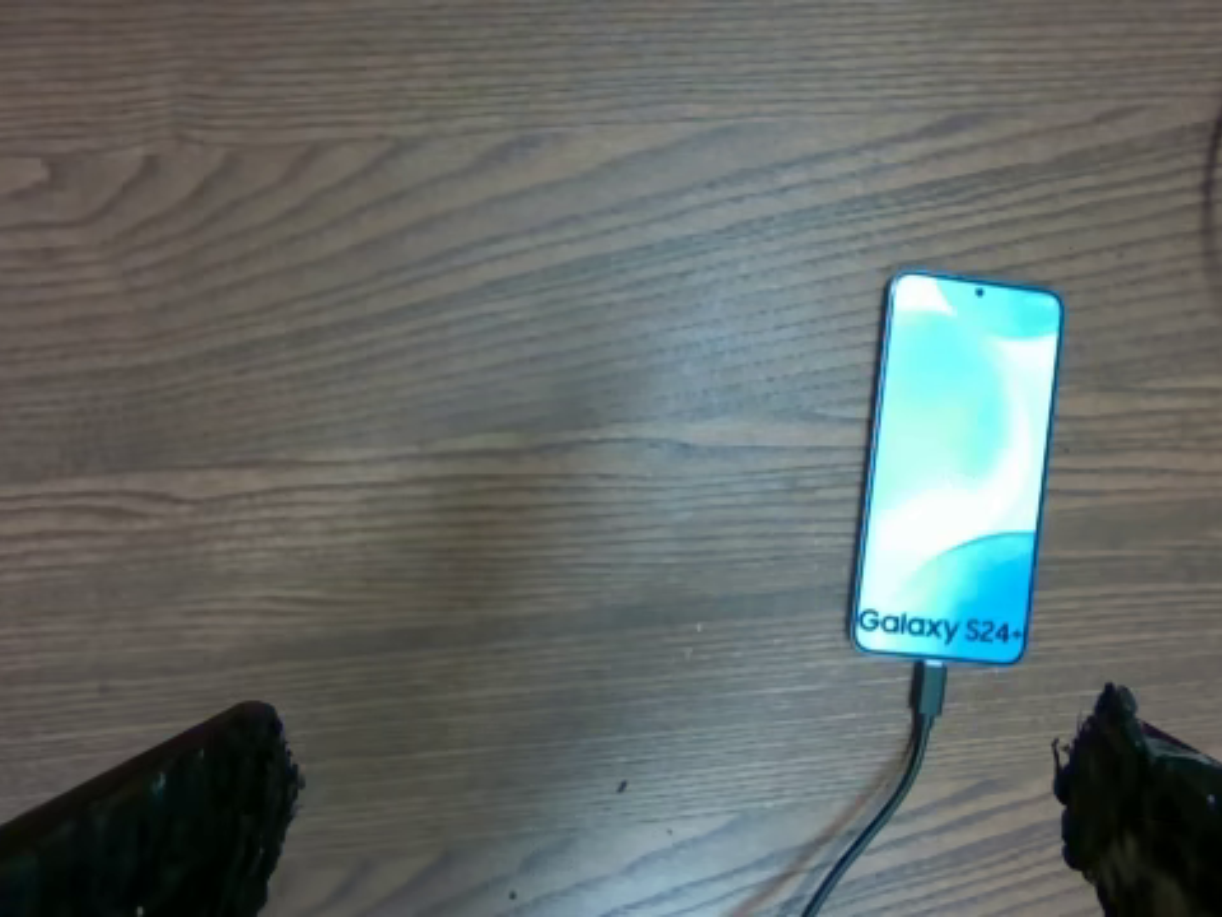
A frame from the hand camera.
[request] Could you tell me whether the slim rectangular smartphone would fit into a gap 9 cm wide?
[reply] yes
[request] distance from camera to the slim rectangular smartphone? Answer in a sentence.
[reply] In camera coordinates, the slim rectangular smartphone has a depth of 34.1 cm.
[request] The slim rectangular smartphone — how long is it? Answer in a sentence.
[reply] At full length, the slim rectangular smartphone measures close to 15.6 cm.
